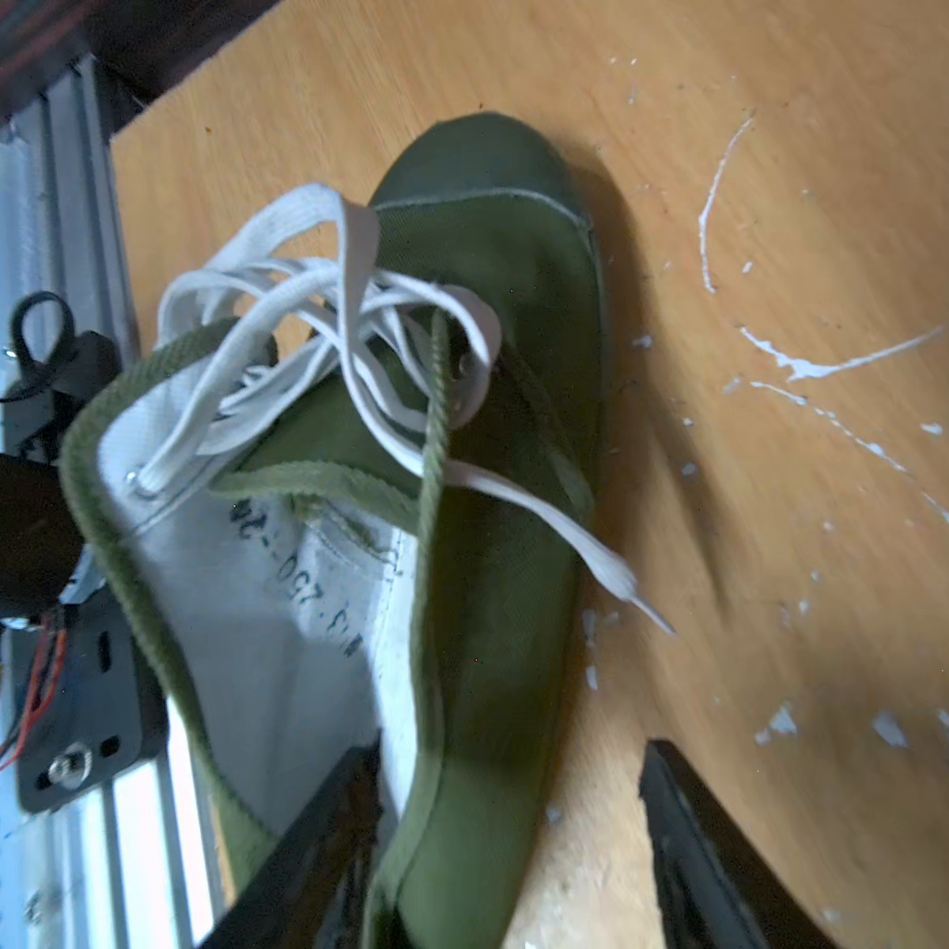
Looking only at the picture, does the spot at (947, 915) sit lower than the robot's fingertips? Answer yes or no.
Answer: yes
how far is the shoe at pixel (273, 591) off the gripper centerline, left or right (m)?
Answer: 0.063 left
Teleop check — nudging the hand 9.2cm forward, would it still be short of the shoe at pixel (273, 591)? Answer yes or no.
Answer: no
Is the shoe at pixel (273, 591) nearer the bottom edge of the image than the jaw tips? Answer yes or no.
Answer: no
